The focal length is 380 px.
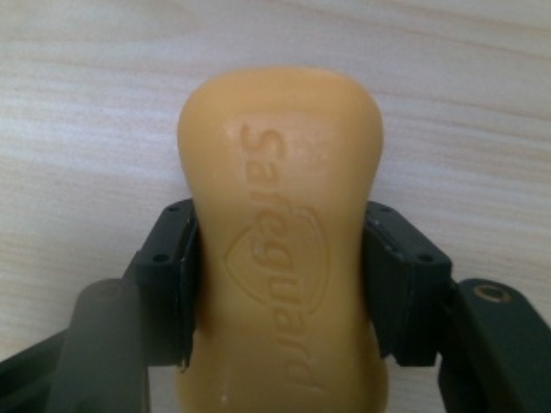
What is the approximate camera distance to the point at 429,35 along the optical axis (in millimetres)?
118

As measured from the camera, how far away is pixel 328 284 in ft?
0.259

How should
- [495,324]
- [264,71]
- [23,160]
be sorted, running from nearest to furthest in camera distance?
[495,324]
[264,71]
[23,160]

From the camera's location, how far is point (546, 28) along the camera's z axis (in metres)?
0.121

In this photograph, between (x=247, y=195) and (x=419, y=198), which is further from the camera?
(x=419, y=198)

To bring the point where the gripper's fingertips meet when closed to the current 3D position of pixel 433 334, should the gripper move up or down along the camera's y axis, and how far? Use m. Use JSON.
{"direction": "down", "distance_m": 0.018}

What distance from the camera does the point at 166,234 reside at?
7.8cm

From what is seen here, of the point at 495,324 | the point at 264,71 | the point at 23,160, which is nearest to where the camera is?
the point at 495,324

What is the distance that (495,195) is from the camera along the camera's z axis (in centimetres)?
11.8

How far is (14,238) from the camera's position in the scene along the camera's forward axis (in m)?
0.105

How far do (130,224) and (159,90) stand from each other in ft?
0.136

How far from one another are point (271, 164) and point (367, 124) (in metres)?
0.023

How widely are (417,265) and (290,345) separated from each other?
30mm

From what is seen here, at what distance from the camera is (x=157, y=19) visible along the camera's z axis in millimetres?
111

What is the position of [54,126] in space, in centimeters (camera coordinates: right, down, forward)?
(-6.7, -2.4, 10.7)

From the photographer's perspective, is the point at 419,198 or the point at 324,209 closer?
the point at 324,209

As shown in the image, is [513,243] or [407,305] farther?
[513,243]

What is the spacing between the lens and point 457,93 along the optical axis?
0.388ft

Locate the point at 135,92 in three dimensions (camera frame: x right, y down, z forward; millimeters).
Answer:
(-43, -35, 110)

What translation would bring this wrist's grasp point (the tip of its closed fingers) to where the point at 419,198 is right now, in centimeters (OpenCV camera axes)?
(4.4, -0.9, 0.3)

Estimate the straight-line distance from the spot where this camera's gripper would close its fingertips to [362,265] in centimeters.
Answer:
3.4

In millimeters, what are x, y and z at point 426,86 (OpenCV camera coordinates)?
(45, -36, 117)

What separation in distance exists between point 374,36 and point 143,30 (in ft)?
0.231

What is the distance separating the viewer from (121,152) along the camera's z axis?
4.28 inches

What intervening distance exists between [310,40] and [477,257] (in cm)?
8.2

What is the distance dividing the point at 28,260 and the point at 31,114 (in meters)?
0.044

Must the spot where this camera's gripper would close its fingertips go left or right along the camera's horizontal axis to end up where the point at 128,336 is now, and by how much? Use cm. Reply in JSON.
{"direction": "left", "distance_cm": 2.1}
